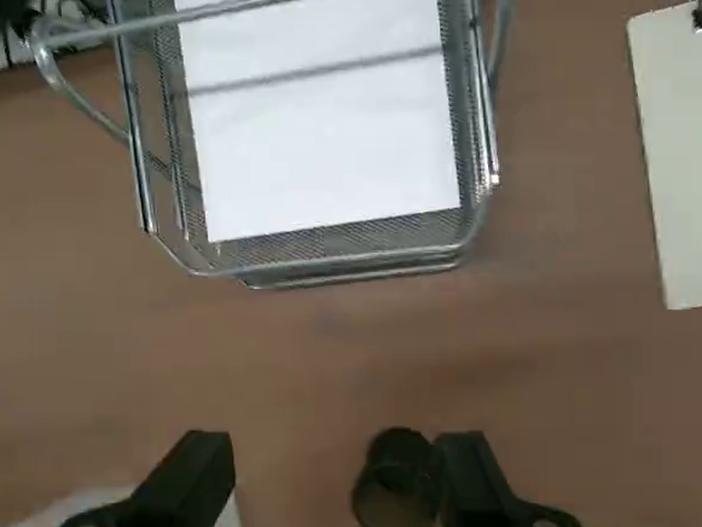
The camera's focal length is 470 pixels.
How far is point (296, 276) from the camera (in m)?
0.50
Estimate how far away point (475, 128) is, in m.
0.34
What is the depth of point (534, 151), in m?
0.50
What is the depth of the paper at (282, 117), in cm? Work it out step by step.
Actual size ≈ 21.0 cm
Endpoints: (193, 130), (447, 94)
Apparent size = √((447 − 193)² + (130 − 94)²) = 257 px
Depth = focal length × actual size ÷ apparent size = 470 × 21.0 ÷ 257 = 38.4 cm
